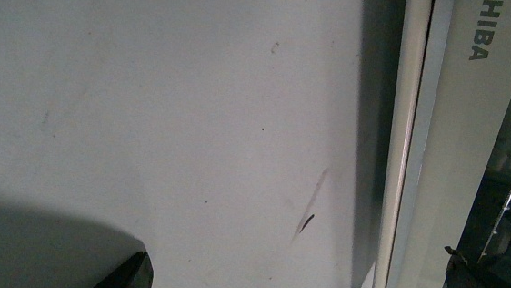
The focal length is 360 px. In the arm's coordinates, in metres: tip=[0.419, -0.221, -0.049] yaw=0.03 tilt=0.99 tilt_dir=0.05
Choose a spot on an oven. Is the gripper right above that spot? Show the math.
Oven: at (477, 92)
Where the gripper would land: (207, 219)
Error right in the image ≈ 0.098 m
Error up in the image ≈ 0.031 m
Image right, in the arm's axes = (cos(yaw), sin(yaw)) = (cos(0.03), sin(0.03)) = (1.000, 0.030)
Image up, in the arm's axes = (-sin(yaw), cos(yaw)) = (-0.030, 1.000)
Move = error right * image right + error up * image up = 0.098 * (1.000, 0.030) + 0.031 * (-0.030, 1.000) = (0.097, 0.034) m
Goal = tip + move = (0.419, -0.221) + (0.097, 0.034) = (0.516, -0.187) m
Distance to move = sqrt(0.097^2 + 0.034^2) = 0.103 m
Lined up (within 0.02 m)? 0.103 >= 0.02, so no
